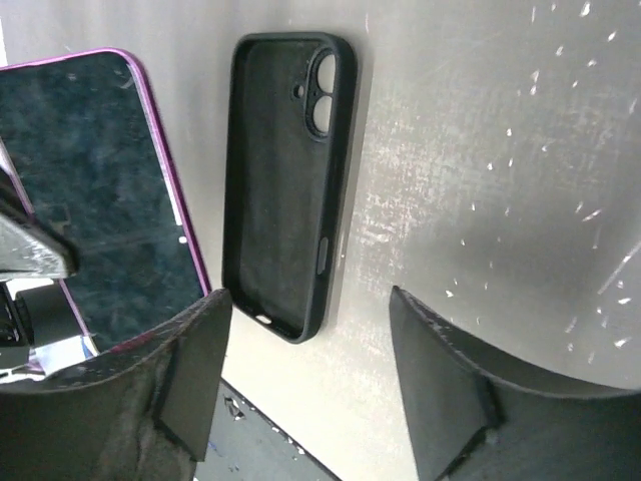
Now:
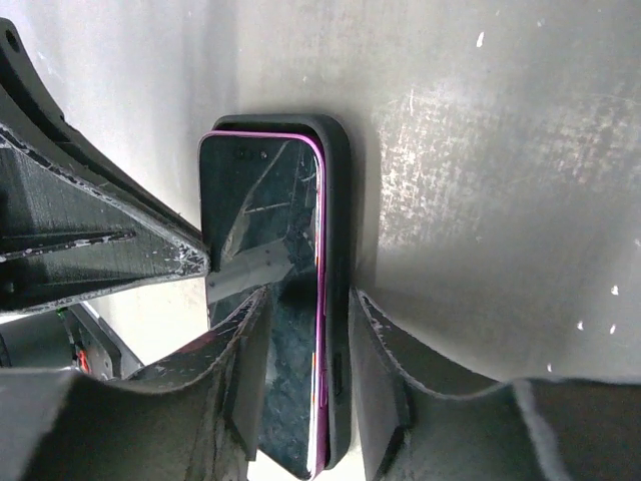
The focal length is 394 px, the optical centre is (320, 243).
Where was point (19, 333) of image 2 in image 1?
[38, 300]
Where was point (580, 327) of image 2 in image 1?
[490, 167]
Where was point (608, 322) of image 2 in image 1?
[507, 157]
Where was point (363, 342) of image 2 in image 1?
on the gripper
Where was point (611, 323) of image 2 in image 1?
[509, 157]
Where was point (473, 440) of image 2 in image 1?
on the gripper
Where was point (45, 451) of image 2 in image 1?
on the gripper
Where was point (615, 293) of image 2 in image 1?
[509, 133]
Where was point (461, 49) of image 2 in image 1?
out of view
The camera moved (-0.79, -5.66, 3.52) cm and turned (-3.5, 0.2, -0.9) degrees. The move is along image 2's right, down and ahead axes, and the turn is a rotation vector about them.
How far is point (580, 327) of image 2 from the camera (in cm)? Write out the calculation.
In image 1: (490, 167)
Lens distortion: small
Corrected for the turn = (490, 167) rotated by (3.5, -0.2, 0.9) degrees = (492, 145)
Disparity in y = 145 - 327 = -182 px
Pixels from centre = 145 - 243 = -98 px
Depth = (focal length * move down - pixels from centre * move ahead) / disparity = (394 * (-5.66) - (-98) * 3.52) / (-182) = (-2230.04 - (-344.96)) / (-182) = -1885.08 / (-182) = 10.4 cm
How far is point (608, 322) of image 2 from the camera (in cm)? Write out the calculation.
In image 1: (507, 157)
Lens distortion: small
Corrected for the turn = (507, 157) rotated by (3.5, -0.2, 0.9) degrees = (510, 135)
Disparity in y = 135 - 322 = -187 px
Pixels from centre = 135 - 243 = -108 px
Depth = (focal length * move down - pixels from centre * move ahead) / disparity = (394 * (-5.66) - (-108) * 3.52) / (-187) = (-2230.04 - (-380.16)) / (-187) = -1849.88 / (-187) = 9.9 cm
